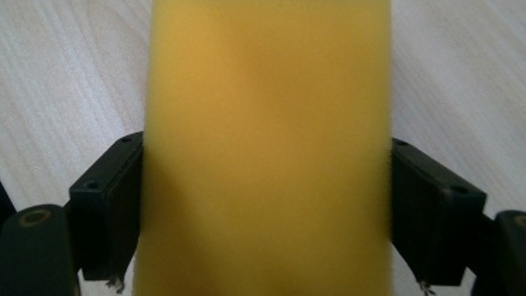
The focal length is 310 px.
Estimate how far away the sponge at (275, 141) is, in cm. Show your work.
True size ≈ 6.7 cm
Endpoints: (144, 141), (389, 141)
Size in the image = 389 - 144 = 245 px
Distance from the camera = focal length × true size / size in the image = 310 × 6.7 / 245 = 8.5 cm
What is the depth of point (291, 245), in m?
0.08
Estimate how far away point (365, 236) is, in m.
0.08
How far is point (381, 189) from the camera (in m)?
0.08
